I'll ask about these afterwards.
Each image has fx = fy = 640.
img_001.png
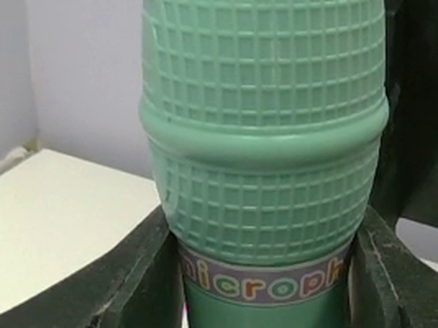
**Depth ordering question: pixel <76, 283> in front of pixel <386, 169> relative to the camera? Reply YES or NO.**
YES

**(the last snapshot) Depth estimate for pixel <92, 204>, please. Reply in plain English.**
The depth is 761 millimeters.

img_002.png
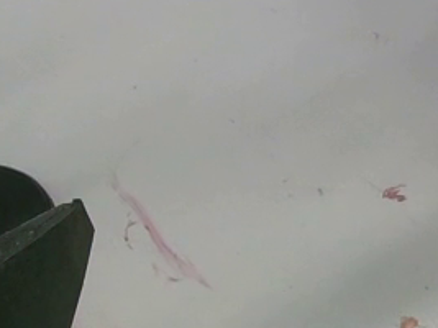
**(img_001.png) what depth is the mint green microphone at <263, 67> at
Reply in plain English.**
It's about 98 millimeters away.

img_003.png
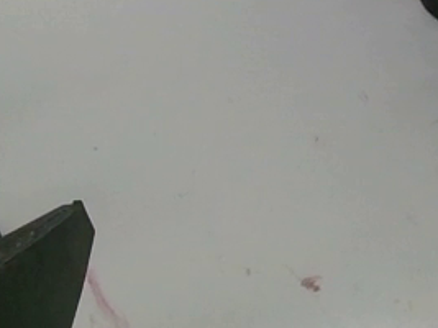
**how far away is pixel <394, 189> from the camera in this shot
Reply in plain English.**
569 millimeters.

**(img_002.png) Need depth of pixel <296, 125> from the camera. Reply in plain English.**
I'd estimate 468 millimeters.

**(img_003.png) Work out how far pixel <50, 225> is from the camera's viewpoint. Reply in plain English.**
I'd estimate 135 millimeters.

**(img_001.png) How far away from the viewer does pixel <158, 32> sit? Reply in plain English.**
Roughly 104 millimeters.

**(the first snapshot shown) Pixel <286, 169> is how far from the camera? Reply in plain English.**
105 millimeters or so.

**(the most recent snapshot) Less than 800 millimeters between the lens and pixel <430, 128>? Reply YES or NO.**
YES

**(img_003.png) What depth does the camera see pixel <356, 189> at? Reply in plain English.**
565 millimeters, roughly.

